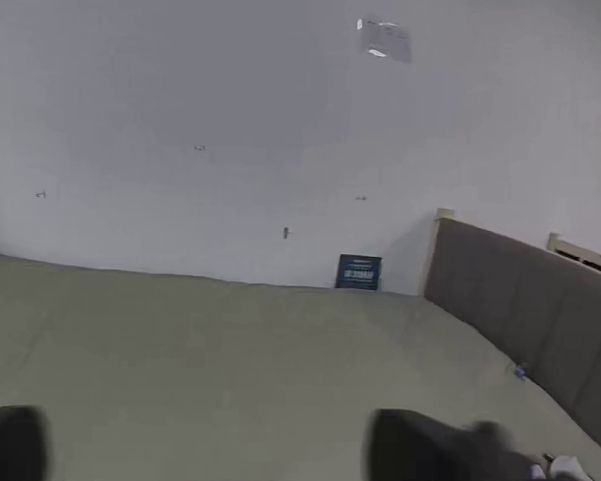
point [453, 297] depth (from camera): 105.1 cm
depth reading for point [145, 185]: 108.1 cm
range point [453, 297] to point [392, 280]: 32.1 cm
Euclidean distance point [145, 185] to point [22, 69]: 75.8 cm
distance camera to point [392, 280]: 133.8 cm
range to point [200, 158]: 110.6 cm
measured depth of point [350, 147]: 120.4 cm
